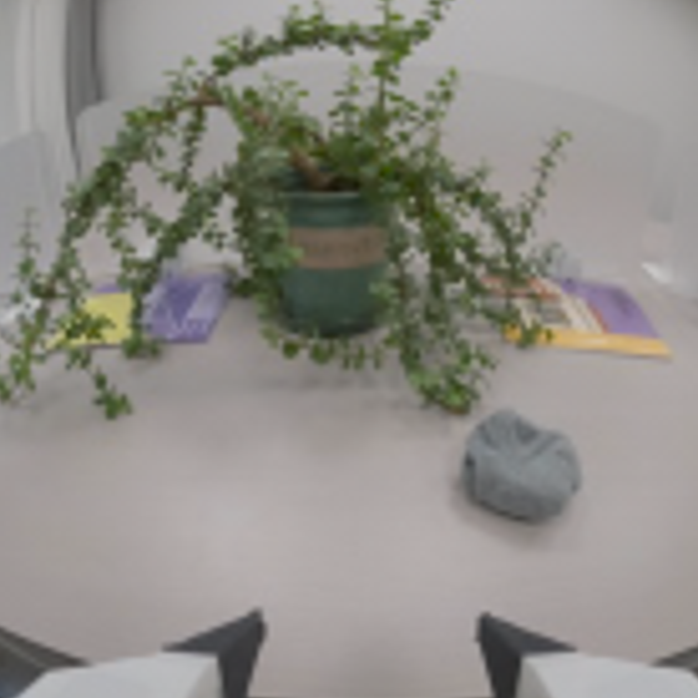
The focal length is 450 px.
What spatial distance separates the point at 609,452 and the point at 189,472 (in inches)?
15.05

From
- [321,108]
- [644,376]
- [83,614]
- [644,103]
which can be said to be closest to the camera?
[83,614]

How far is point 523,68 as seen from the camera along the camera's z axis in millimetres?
1605

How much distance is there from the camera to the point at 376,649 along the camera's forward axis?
0.740 ft

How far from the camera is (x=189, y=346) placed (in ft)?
1.64

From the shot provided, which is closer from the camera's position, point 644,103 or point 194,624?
point 194,624

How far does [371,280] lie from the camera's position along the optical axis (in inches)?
18.66

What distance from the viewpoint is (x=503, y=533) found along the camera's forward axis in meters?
0.29

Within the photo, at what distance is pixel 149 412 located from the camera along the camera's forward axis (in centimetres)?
40.7

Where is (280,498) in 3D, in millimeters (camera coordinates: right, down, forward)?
(-54, 114, 325)

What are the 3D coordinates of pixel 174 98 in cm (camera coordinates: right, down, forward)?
(-17.6, -26.5, 37.3)

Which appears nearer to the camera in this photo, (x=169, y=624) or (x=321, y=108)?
(x=169, y=624)

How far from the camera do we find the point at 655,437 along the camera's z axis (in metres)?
0.37

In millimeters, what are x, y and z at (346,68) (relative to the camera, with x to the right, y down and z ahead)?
(-6, -410, 540)

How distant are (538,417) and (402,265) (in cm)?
19.6

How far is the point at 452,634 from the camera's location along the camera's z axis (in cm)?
23.1

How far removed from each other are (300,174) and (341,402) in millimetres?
230

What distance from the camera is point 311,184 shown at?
42.3 cm

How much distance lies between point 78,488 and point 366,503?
25.5cm

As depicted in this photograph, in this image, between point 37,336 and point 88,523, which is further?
point 37,336

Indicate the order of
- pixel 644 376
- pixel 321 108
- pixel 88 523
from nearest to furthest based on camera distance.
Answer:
pixel 88 523 < pixel 644 376 < pixel 321 108

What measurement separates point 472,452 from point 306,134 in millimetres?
323

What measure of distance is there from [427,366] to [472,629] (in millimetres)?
263
